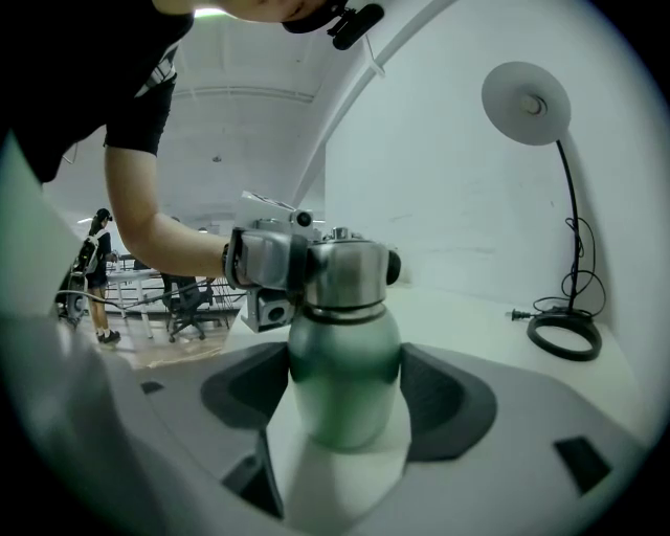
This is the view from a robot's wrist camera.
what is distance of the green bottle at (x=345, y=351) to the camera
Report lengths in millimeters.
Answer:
68 mm.
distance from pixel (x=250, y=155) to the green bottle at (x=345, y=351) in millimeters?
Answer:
3690 mm.
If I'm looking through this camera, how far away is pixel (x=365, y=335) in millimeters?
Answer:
71 mm.
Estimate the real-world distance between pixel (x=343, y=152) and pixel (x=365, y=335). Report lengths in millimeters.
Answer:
1434 mm.
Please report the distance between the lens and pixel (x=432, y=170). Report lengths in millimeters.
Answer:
479 mm.
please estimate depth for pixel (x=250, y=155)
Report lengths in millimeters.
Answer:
2467 mm.
